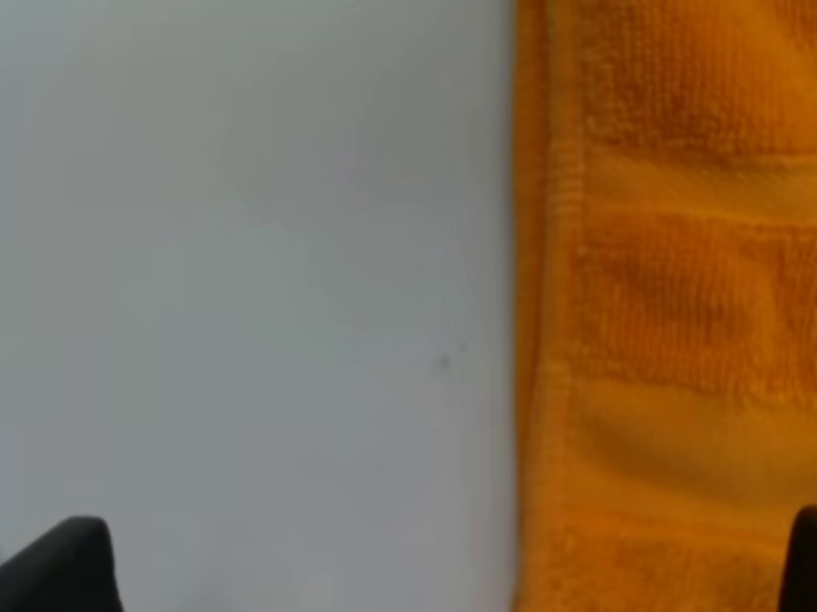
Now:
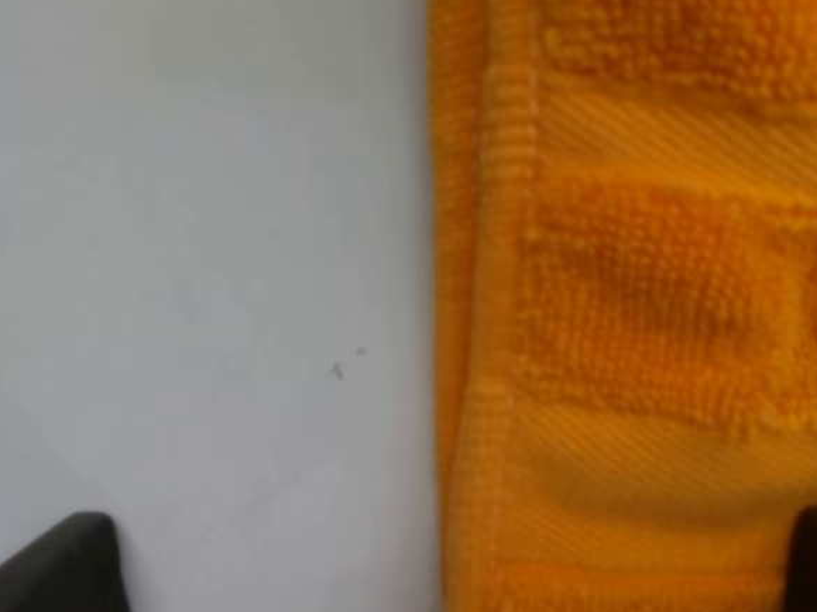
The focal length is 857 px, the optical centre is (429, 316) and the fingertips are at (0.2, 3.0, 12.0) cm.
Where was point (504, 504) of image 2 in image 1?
[565, 459]
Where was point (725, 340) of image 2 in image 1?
[719, 325]
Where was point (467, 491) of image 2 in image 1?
[538, 449]
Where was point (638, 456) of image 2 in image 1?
[662, 418]
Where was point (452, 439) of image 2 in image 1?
[526, 411]
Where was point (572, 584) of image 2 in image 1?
[617, 526]
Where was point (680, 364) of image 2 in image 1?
[688, 344]
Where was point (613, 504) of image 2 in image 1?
[646, 459]
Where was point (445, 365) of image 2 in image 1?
[521, 354]
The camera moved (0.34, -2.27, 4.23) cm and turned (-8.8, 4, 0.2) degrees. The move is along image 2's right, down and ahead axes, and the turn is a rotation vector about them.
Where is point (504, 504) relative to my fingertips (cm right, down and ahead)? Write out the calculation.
Match in image 1: (565, 459)
Lens distortion: small
Corrected for the turn = (565, 459) rotated by (8.8, -4, -0.2) degrees = (503, 325)
Disparity in y = 325 - 504 = -179 px
Pixels from centre = 325 - 316 = 9 px
Depth = (focal length * move down - pixels from centre * move ahead) / disparity = (857 * (-2.27) - 9 * 4.23) / (-179) = (-1945.39 - 38.07) / (-179) = -1983.46 / (-179) = 11.1 cm
Right of the camera = (x - centre x) * depth / focal length = (504 - 429) * 11.1 / 857 = 1.0 cm
Down from the camera = (y - centre y) * depth / focal length = (504 - 316) * 11.1 / 857 = 2.4 cm
From the fingertips = (right, down, depth) - fingertips = (1.0, 2.4, 11.1) - (0.2, 3.0, 12.0) = (0.8, -0.6, -0.9) cm
If I closed now, would that point be between the fingertips? yes
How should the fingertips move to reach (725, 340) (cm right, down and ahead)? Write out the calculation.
Match in image 1: (719, 325)
Lens distortion: small
Corrected for the turn = (719, 325) rotated by (8.8, -4, -0.2) degrees = (656, 193)
Disparity in y = 193 - 340 = -147 px
Pixels from centre = 193 - 316 = -123 px
Depth = (focal length * move down - pixels from centre * move ahead) / disparity = (857 * (-2.27) - (-123) * 4.23) / (-147) = (-1945.39 - (-520.29)) / (-147) = -1425.1 / (-147) = 9.7 cm
Right of the camera = (x - centre x) * depth / focal length = (725 - 429) * 9.7 / 857 = 3.4 cm
Down from the camera = (y - centre y) * depth / focal length = (340 - 316) * 9.7 / 857 = 0.3 cm
From the fingertips = (right, down, depth) - fingertips = (3.4, 0.3, 9.7) - (0.2, 3.0, 12.0) = (3.2, -2.7, -2.3) cm
If I closed now, would that point be between the fingertips? no
